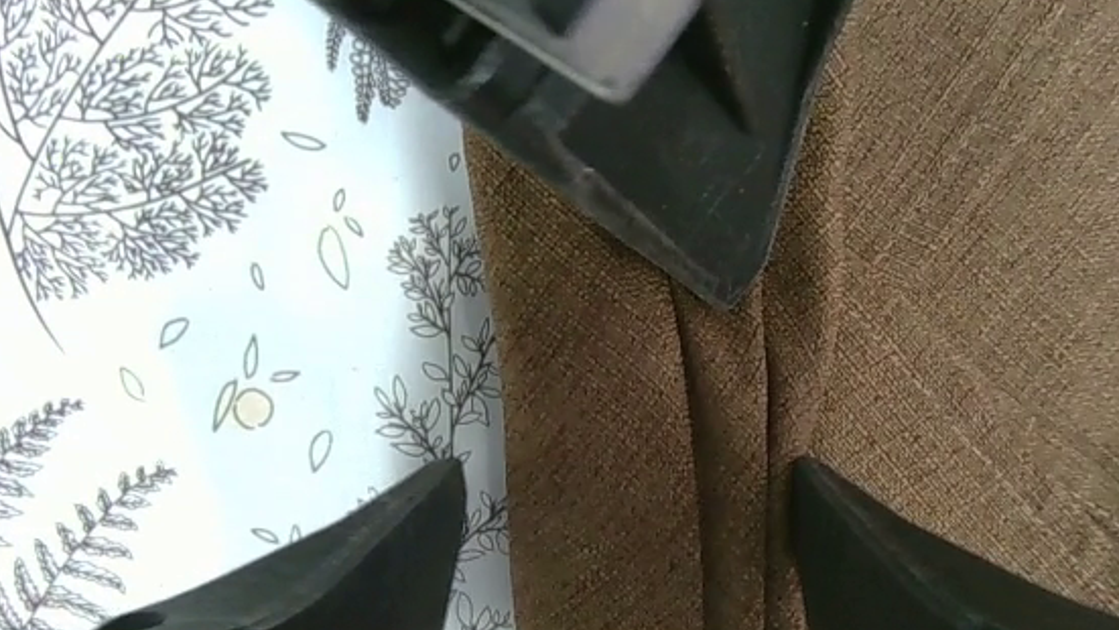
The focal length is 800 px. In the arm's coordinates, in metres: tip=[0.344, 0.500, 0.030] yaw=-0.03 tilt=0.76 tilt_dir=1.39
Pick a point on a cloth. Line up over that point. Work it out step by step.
Cloth: pixel (1012, 318)
Spot straight below the gripper: (625, 475)
Offset right in the picture ≈ 0.079 m
Offset up in the picture ≈ 0.028 m
Picture right, in the arm's axes = (cos(yaw), sin(yaw)) = (cos(-0.03), sin(-0.03)) = (1.000, -0.030)
Picture up, in the arm's axes = (-sin(yaw), cos(yaw)) = (0.030, 1.000)
Move = offset right · picture right + offset up · picture up = 0.079 · (1.000, -0.030) + 0.028 · (0.030, 1.000) = (0.080, 0.026) m
Target = tip + move = (0.344, 0.500) + (0.080, 0.026) = (0.424, 0.526) m
Distance to move = √(0.080² + 0.026²) = 0.084 m
Lined up before moving (within 0.02 m)? 0.084 ≥ 0.02, so no
